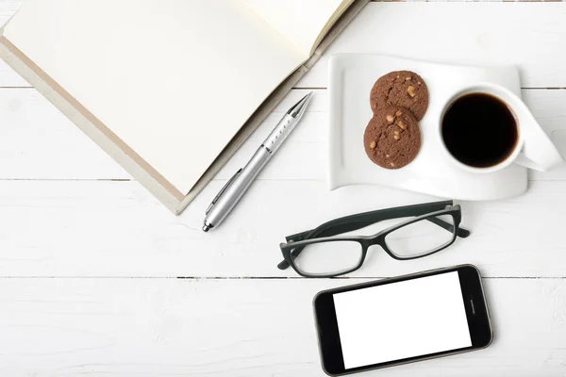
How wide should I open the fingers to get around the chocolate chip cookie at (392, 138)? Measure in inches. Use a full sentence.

Width-wise, the chocolate chip cookie at (392, 138) comes in at 1.7 in.

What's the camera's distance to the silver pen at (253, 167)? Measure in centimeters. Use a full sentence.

The distance between the lens and the silver pen at (253, 167) is 54.9 cm.

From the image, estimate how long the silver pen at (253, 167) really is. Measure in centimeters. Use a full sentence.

Measured end to end, the silver pen at (253, 167) is approximately 13.0 cm.

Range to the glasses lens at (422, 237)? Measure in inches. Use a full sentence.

Measured from the camera, the glasses lens at (422, 237) is 22.0 in away.

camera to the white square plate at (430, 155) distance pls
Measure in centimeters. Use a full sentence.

In camera coordinates, the white square plate at (430, 155) has a depth of 52.6 cm.

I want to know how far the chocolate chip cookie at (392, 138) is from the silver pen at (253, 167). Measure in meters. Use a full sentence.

A string stretched from the chocolate chip cookie at (392, 138) to the silver pen at (253, 167) would measure 0.105 m.

